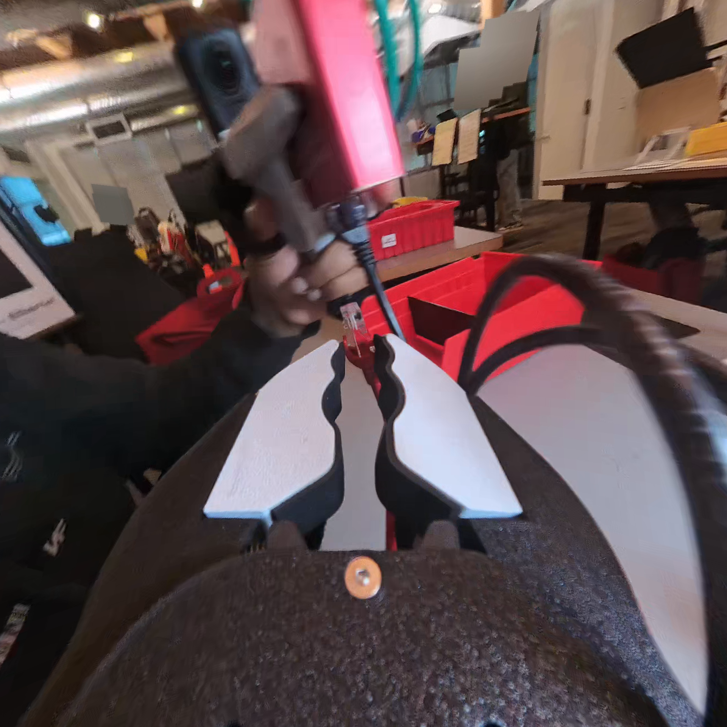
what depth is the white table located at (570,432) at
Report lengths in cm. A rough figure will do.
32 cm, roughly.
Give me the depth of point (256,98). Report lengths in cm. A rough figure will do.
I'd say 11 cm.
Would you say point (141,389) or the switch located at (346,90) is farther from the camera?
Looks like point (141,389).
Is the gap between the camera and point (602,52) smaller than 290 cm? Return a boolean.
False
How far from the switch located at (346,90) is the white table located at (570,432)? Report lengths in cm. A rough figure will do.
Looks like 36 cm.
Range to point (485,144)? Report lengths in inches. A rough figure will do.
Depth: 116 in.
